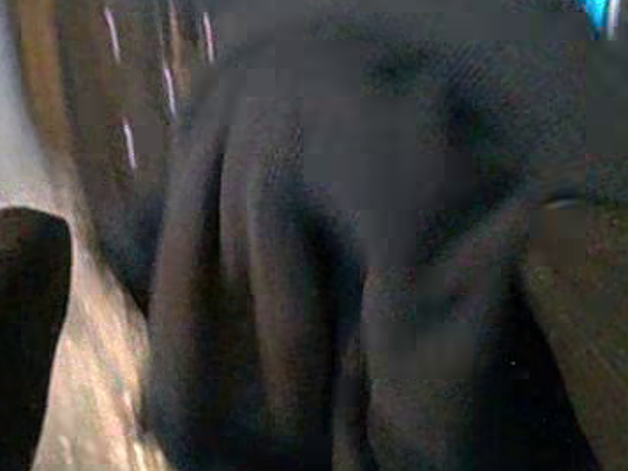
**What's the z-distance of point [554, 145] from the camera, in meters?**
I'd estimate 0.102 m.

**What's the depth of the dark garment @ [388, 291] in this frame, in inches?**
Depth: 3.9 in.

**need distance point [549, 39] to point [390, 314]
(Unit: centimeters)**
About 4.7 cm apart.

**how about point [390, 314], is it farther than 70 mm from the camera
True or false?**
True.

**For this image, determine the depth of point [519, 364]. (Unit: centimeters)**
Its depth is about 9.7 cm.

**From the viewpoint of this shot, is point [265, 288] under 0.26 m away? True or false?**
True.

